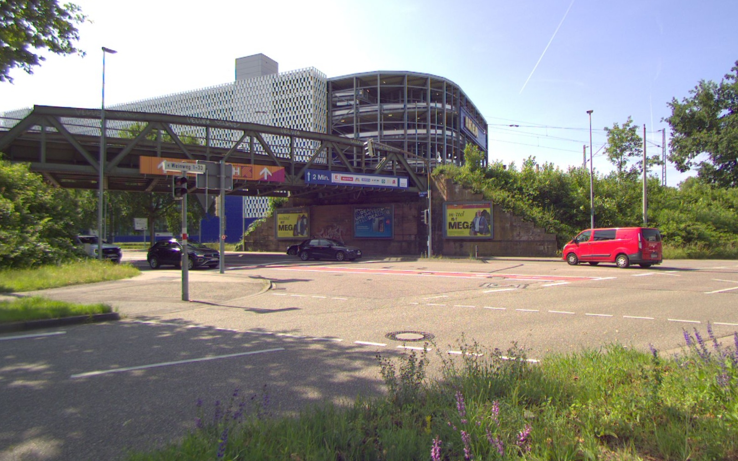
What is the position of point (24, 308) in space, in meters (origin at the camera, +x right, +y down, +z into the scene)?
(-6.48, 1.40, 8.44)

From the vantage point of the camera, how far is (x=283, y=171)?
3161 centimetres

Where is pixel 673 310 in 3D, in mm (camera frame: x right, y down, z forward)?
(6207, 1564, 9164)

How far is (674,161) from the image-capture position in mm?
50746

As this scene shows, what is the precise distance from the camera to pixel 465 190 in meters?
35.6

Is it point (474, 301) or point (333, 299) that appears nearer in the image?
point (474, 301)

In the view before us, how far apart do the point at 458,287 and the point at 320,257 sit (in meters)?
16.6

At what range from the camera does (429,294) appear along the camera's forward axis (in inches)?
470

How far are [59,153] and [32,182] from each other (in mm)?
4347

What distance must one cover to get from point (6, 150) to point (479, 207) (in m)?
30.5

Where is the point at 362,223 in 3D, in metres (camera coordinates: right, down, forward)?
(-0.58, -0.59, 39.07)

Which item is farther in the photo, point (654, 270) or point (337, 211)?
point (337, 211)

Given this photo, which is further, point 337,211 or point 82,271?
point 337,211

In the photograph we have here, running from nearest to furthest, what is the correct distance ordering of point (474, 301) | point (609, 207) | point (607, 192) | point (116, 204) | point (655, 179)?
point (474, 301)
point (609, 207)
point (607, 192)
point (655, 179)
point (116, 204)

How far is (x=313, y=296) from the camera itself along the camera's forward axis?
1173 cm

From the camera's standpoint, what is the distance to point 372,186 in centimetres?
3526

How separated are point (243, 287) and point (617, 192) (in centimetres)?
3471

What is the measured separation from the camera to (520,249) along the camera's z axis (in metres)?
33.8

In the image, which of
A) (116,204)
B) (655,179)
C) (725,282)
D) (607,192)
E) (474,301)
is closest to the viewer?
(474,301)

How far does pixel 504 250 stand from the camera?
34.3 metres

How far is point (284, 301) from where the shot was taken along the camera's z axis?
11.1 metres

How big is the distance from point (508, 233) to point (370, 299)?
25704 mm

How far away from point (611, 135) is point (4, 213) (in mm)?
45411
